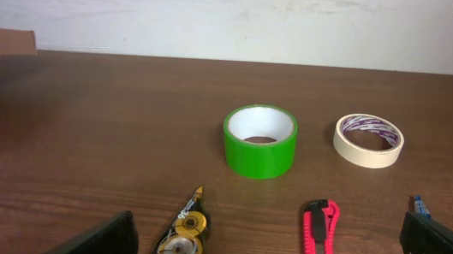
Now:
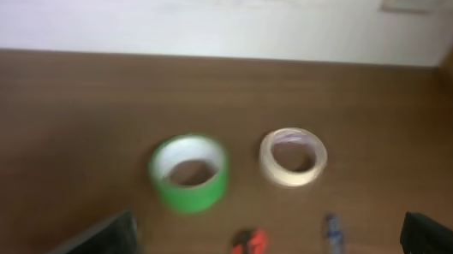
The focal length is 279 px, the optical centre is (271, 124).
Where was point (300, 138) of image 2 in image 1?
[373, 124]
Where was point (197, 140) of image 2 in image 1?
[268, 110]
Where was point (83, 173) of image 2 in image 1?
[159, 137]
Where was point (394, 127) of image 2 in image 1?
out of view
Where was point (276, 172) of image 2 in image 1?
[349, 148]
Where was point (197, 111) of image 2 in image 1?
[267, 100]
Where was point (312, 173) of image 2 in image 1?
[388, 154]
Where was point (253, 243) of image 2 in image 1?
[325, 212]
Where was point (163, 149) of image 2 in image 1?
[235, 113]
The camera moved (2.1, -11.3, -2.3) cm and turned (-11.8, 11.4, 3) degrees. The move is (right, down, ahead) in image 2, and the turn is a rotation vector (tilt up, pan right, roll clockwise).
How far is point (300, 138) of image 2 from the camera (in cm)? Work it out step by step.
In image 1: (373, 124)
Lens distortion: small
Corrected for the turn = (373, 124) rotated by (11.8, -11.4, -3) degrees = (313, 63)
Parallax in y = 63 - 138 = -75 px
Pixels from centre = 63 - 124 = -61 px
Depth = (focal length * move down - pixels from centre * move ahead) / parallax = (279 * (-11.3) - (-61) * (-2.3)) / (-75) = (-3152.7 - 140.3) / (-75) = -3293 / (-75) = 43.9 cm
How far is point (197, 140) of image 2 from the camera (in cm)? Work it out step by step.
In image 1: (268, 110)
Lens distortion: small
Corrected for the turn = (268, 110) rotated by (11.8, -11.4, -3) degrees = (208, 51)
Parallax in y = 51 - 140 = -89 px
Pixels from centre = 51 - 124 = -73 px
Depth = (focal length * move down - pixels from centre * move ahead) / parallax = (279 * (-11.3) - (-73) * (-2.3)) / (-89) = (-3152.7 - 167.9) / (-89) = -3320.6 / (-89) = 37.3 cm
